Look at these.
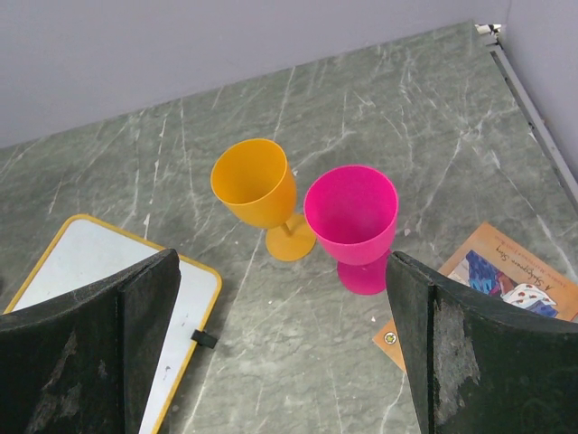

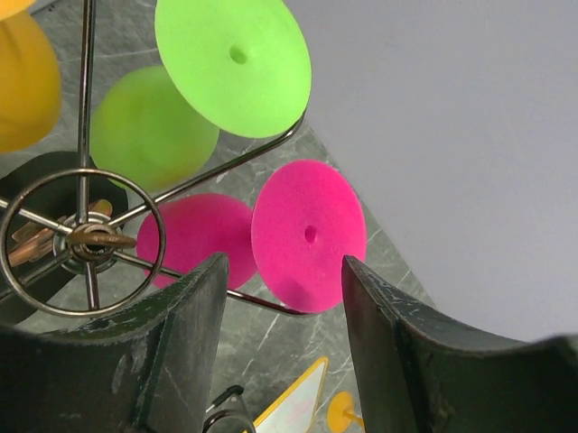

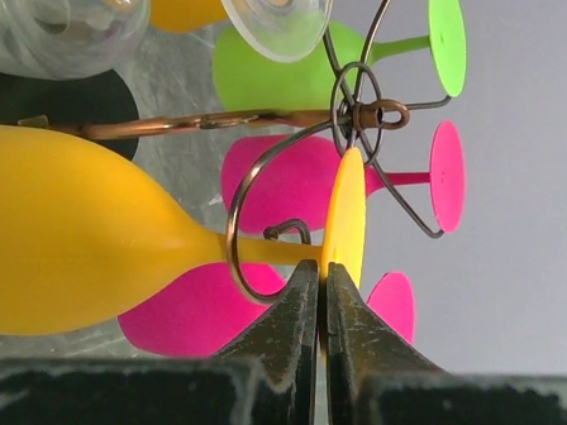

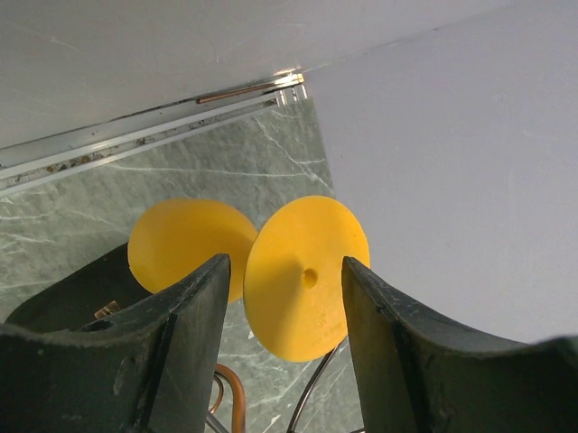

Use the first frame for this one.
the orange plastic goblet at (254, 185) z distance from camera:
429 mm
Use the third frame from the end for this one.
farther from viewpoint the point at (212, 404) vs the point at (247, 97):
the point at (212, 404)
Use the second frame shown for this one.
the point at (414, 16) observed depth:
424 mm
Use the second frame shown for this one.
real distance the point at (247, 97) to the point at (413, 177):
530 mm
